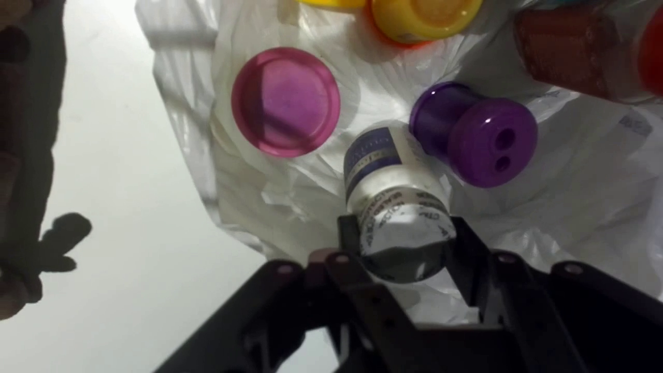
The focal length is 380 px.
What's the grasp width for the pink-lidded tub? 5.0 centimeters wide.
